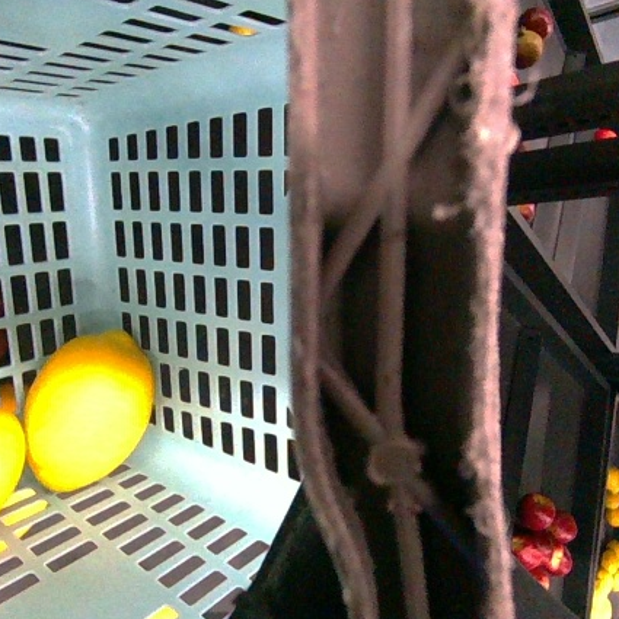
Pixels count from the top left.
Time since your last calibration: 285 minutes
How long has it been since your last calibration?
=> 285 minutes
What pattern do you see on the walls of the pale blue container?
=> Its walls have a grid of rectangular holes.
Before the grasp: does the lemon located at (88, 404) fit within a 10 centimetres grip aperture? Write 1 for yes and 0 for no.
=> 1
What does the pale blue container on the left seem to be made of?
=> Plastic
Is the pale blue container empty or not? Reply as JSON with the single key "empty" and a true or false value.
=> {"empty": false}
